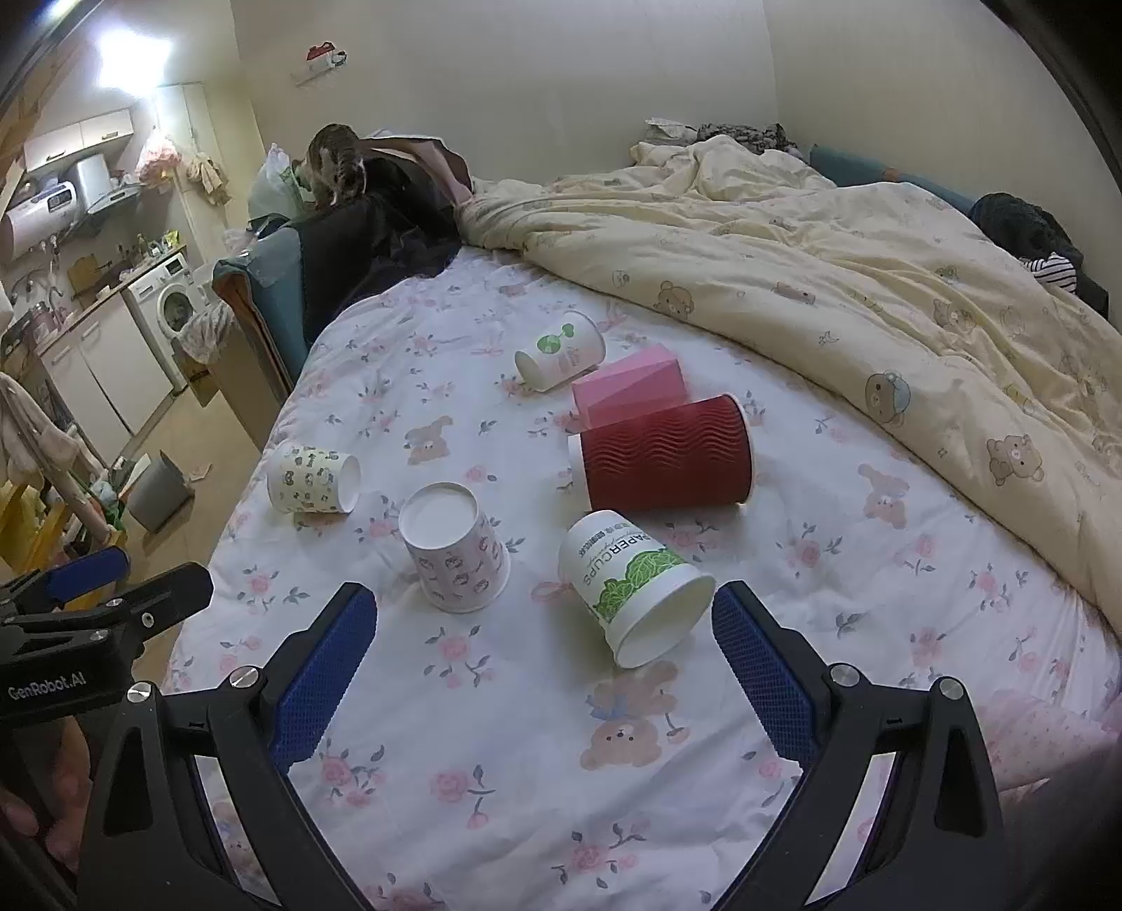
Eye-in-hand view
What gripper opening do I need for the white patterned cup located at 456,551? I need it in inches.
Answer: Around 2.2 in.
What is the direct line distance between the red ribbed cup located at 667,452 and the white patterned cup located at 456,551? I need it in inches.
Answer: Around 6.0 in.
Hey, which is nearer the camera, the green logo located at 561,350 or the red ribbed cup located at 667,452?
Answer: The red ribbed cup.
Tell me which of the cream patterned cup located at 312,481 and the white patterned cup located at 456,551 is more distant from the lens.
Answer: The cream patterned cup.
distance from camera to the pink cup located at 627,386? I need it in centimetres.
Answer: Around 37.6 cm.
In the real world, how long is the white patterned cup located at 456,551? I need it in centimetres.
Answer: Around 9.2 cm.
